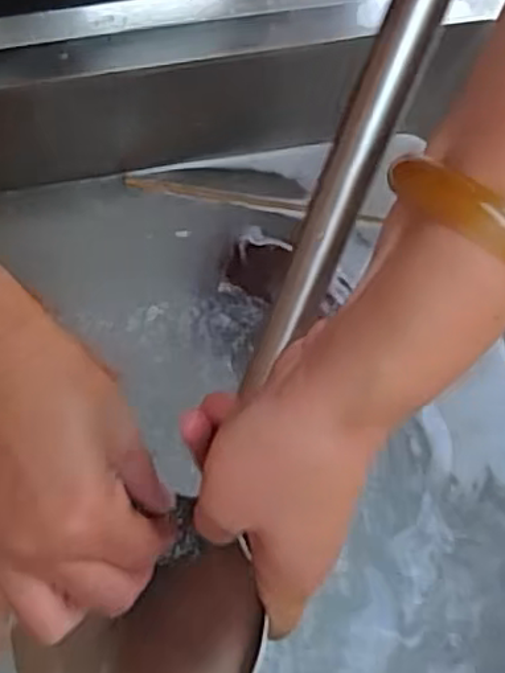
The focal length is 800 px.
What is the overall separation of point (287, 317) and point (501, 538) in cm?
31.5

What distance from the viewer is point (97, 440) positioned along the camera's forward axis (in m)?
0.312

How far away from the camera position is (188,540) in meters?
0.370

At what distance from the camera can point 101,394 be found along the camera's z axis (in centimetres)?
32.6

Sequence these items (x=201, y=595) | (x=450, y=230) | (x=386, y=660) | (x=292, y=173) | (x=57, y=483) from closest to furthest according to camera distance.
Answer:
(x=450, y=230), (x=57, y=483), (x=201, y=595), (x=386, y=660), (x=292, y=173)

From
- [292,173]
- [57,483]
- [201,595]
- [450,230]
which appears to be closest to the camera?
[450,230]

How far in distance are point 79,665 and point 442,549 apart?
27.7cm

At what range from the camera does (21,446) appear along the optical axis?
0.984 ft

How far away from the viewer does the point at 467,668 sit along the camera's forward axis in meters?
0.546

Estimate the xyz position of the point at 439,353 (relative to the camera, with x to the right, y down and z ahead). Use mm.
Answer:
(61, 4, 277)

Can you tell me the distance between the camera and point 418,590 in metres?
0.557

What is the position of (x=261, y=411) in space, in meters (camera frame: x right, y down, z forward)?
(0.002, 0.026, 0.302)

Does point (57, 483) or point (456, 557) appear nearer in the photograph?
point (57, 483)

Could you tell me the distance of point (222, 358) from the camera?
568mm

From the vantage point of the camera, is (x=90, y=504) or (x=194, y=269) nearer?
(x=90, y=504)

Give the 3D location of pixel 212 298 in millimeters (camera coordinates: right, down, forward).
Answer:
(-30, -29, 581)

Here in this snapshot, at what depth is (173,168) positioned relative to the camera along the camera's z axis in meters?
0.598

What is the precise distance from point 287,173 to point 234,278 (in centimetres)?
9.4

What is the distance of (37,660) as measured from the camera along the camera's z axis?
37.7 cm

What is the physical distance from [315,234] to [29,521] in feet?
0.504

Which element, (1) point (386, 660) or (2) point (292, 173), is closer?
(1) point (386, 660)

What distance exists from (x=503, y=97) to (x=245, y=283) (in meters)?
0.336

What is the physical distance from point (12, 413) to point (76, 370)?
3.1cm
